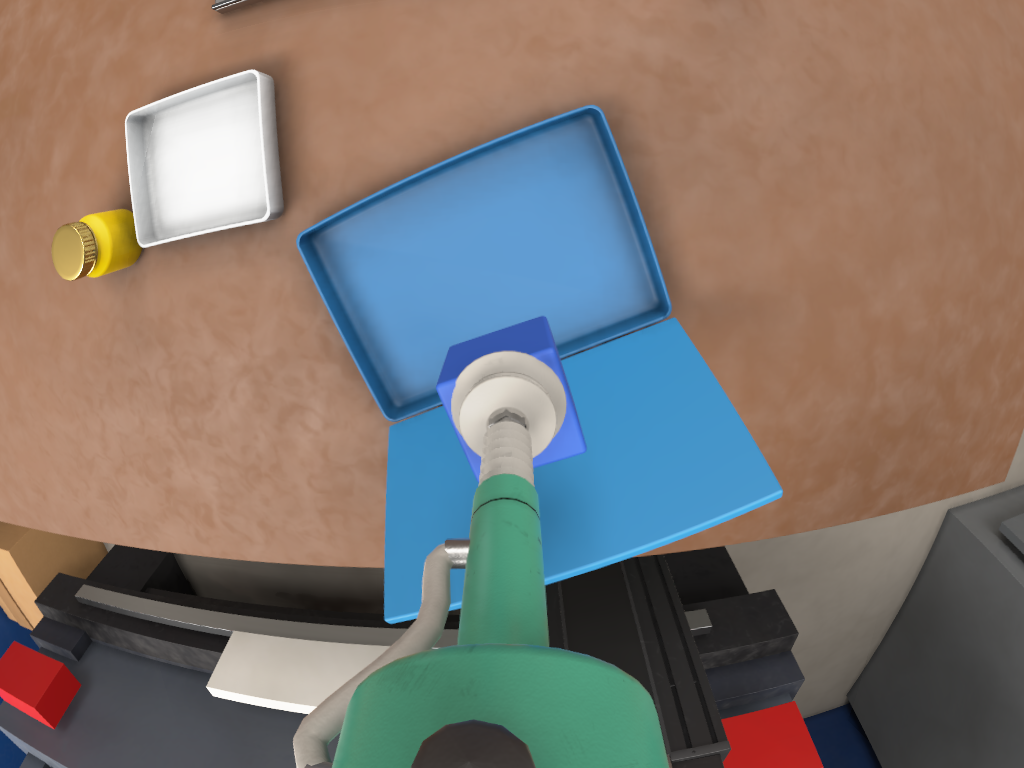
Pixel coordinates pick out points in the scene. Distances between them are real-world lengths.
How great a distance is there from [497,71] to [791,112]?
0.258 m

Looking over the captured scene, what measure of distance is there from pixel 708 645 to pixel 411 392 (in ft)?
3.308

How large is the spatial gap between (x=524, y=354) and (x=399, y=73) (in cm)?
30.0

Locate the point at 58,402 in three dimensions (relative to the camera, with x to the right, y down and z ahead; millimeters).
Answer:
(-578, 24, 448)

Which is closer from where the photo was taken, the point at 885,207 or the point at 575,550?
the point at 575,550

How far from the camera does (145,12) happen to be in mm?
291

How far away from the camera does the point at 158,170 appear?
35.4cm

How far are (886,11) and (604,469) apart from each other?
0.526 metres

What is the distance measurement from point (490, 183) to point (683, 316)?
0.201 meters

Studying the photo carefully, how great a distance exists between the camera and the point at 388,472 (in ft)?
1.258

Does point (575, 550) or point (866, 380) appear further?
point (866, 380)

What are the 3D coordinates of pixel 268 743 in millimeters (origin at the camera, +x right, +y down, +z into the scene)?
(-590, 871, 883)

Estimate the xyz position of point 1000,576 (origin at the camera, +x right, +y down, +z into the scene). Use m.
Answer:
(1.895, 0.747, 1.155)

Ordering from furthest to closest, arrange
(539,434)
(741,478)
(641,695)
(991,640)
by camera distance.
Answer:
(991,640), (741,478), (539,434), (641,695)

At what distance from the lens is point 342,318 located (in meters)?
0.401

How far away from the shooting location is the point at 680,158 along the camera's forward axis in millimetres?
366

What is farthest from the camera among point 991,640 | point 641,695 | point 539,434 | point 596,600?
point 991,640

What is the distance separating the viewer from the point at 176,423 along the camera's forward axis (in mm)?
458

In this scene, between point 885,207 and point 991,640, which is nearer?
point 885,207

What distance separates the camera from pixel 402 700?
0.054 meters

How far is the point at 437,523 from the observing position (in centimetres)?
33.1

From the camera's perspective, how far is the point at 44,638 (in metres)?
0.964

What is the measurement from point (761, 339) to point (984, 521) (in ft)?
6.989
